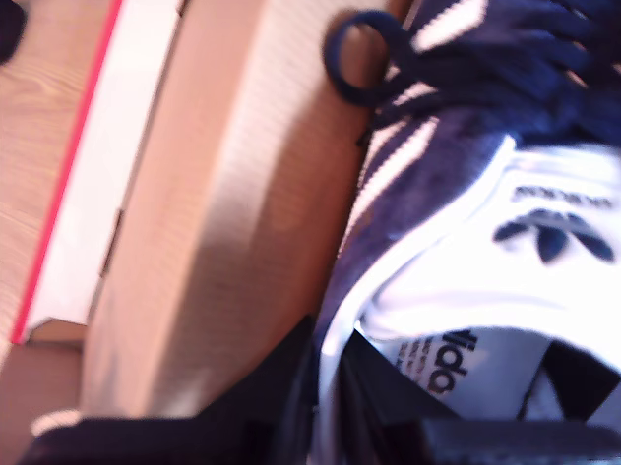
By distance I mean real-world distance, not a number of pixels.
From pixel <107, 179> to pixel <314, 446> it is 9.8 inches.
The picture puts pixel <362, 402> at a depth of 3.4 inches.
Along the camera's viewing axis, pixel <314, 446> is 4.2 inches out.
